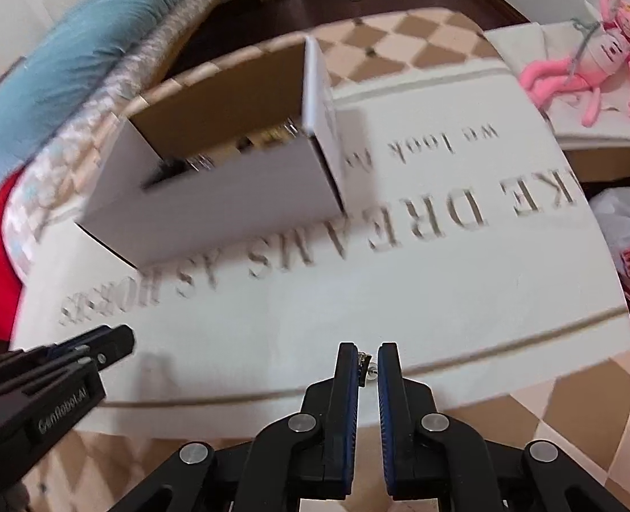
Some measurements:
Which of the two, point (523, 366) or point (457, 27), is further from the camera?
Probably point (457, 27).
Estimate, in the real 3D scene, the distance from point (400, 424) to point (512, 122). In cm, please.
Around 23.7 cm.
Depth reading at point (528, 298), in cm?
Point (528, 298) sits about 15.9 cm away.
What's nearer the camera in this picture, point (598, 8) or point (578, 439)?
That's point (578, 439).
Depth to point (400, 424), please. In cm, please.
Depth: 7.4 cm.
What is the Euclidean distance between point (598, 8) and point (457, 27), in cm?
Estimated: 62.5 cm.
Tell me how far into the scene point (512, 122) sits, measured from the camera. In cm, please.
It's roughly 21.8 cm from the lens.
Can you estimate how far point (523, 366) is from point (528, 298), in cm?
About 3.7 cm.
